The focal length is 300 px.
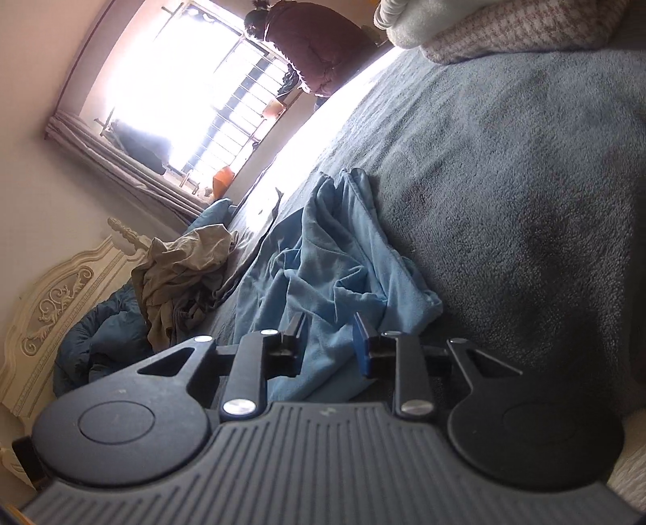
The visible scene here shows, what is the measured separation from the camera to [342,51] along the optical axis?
123.6 cm

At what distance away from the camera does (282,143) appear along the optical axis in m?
2.351

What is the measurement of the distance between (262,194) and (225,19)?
255.7 cm

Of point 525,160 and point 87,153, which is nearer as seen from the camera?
point 525,160

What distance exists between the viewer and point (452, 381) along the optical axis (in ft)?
0.236

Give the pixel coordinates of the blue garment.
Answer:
(323,263)

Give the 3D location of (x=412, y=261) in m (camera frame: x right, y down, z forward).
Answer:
(0.057, 0.008, 0.201)

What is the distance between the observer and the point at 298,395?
0.542ft

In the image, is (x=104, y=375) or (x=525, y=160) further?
(x=104, y=375)

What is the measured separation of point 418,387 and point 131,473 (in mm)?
63

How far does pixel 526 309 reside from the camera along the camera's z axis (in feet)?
0.379

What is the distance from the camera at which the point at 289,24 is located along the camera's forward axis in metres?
1.142

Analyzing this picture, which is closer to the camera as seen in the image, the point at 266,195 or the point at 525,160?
the point at 525,160

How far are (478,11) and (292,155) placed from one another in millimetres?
950

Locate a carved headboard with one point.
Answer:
(53, 307)

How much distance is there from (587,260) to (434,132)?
20.5 centimetres

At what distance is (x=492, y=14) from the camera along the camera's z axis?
0.185m

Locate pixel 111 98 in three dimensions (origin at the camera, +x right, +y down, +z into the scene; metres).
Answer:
(-2.288, -1.591, 2.271)

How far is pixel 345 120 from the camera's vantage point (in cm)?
68.7
